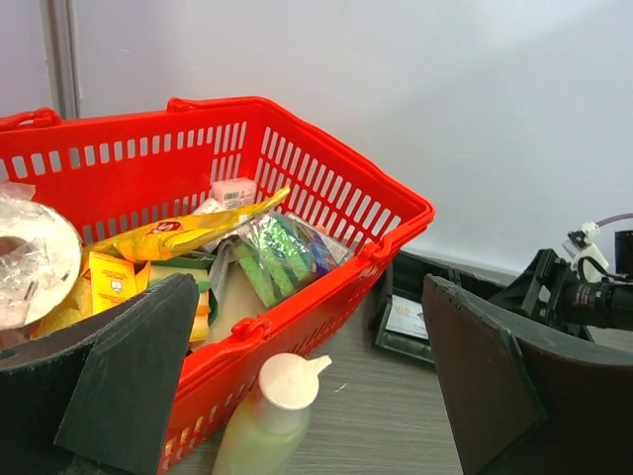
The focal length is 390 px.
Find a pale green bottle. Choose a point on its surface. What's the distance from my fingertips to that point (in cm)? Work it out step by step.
Where the fingertips would meet: at (308, 287), depth ≈ 14.9 cm
Pale green bottle: at (267, 427), depth ≈ 30.1 cm
Ahead = object depth - fingertip depth = 30.1 - 14.9 = 15.2 cm
Right of the fingertips ≈ -3.6 cm
Down from the fingertips ≈ 12.8 cm
Total distance = √(ahead² + right² + down²) = √(15.2² + (-3.6)² + 12.8²) = 20.2 cm
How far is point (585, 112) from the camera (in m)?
0.664
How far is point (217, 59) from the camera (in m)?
0.601
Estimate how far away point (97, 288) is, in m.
0.313
